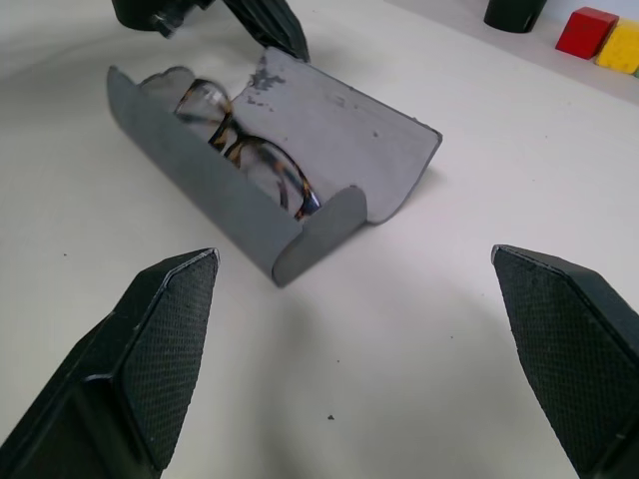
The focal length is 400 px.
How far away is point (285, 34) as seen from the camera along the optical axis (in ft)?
0.862

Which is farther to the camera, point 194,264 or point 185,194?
point 185,194

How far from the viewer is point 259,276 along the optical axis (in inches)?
7.22

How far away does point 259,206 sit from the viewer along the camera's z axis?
0.575 ft

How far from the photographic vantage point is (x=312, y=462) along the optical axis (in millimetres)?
130

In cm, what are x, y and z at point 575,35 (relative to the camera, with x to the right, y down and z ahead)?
(30.0, -23.1, 44.8)

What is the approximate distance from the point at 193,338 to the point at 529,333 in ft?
0.236

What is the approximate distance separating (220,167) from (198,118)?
0.234 feet

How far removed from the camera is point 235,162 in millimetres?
209

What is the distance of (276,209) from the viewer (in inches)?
6.64

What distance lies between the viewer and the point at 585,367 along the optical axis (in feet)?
0.217

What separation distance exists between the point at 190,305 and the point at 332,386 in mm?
84

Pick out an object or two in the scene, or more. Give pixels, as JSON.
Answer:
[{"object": "case", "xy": [329, 120]}]

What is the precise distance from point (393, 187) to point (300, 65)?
4.30 inches

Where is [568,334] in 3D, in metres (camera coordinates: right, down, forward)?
(0.046, 0.018, 0.071)

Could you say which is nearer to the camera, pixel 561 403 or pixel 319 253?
pixel 561 403

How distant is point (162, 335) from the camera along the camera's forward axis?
69 millimetres
